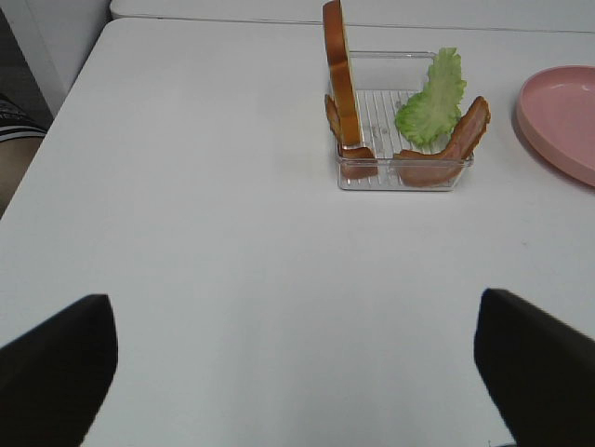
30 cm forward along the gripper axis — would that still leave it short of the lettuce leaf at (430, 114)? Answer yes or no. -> yes
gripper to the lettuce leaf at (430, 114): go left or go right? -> That's right.
